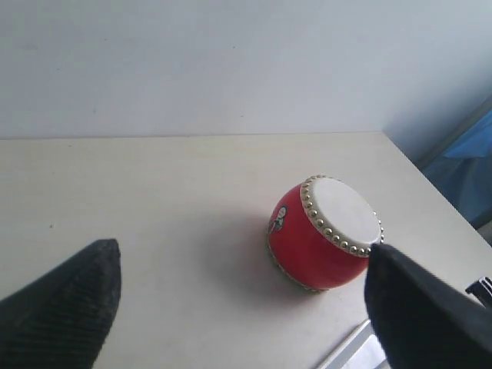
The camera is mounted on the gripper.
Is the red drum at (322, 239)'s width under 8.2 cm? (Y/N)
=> N
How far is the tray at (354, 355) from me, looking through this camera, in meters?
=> 0.457 m
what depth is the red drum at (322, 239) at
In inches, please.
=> 17.1 in
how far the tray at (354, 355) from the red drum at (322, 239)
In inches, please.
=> 5.9 in
